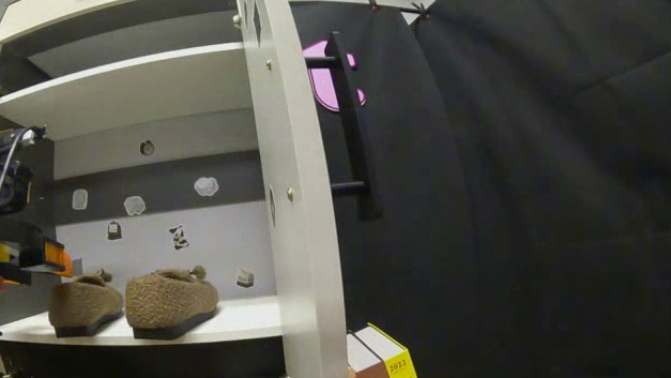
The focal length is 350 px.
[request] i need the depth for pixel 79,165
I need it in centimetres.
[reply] approximately 62.7 cm
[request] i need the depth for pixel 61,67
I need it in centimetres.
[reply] approximately 53.2 cm
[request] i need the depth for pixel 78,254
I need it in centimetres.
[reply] approximately 59.2 cm
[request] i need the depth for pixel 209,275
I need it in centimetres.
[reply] approximately 66.9 cm
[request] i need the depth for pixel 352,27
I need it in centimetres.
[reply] approximately 103.9 cm
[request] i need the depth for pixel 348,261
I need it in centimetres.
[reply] approximately 87.9 cm
